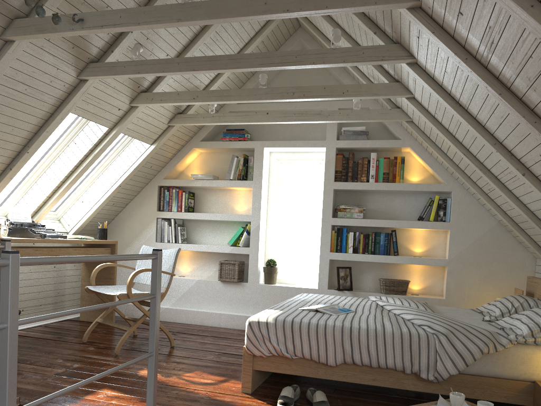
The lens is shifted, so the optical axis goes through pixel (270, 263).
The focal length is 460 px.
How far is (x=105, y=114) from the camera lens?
3507 millimetres

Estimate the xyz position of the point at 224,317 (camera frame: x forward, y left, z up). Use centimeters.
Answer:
(458, 46, -54)

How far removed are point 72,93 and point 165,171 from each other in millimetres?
1719

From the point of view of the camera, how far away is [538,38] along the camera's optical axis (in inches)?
52.2

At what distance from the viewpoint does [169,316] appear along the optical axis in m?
4.74

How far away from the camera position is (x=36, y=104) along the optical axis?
298cm

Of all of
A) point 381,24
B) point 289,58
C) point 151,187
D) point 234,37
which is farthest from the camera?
point 151,187

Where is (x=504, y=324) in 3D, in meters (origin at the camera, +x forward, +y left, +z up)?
(2.76, -1.39, -0.37)

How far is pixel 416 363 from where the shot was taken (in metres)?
2.35

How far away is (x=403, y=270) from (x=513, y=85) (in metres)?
2.71

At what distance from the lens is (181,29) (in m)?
3.31

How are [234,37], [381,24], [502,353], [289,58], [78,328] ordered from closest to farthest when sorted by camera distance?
[502,353], [381,24], [289,58], [234,37], [78,328]

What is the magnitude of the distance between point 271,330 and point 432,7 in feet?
5.53

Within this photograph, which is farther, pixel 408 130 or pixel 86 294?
pixel 86 294

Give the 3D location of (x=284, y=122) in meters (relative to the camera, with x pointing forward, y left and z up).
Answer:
(3.91, -0.12, 1.18)

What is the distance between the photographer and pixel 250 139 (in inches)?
183

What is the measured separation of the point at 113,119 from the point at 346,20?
188 cm

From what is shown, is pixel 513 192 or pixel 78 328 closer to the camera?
pixel 513 192

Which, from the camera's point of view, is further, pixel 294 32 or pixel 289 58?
pixel 294 32

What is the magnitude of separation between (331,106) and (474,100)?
220 cm

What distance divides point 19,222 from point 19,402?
1.82m

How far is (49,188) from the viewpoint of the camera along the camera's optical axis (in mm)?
3837

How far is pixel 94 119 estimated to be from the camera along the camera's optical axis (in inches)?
136
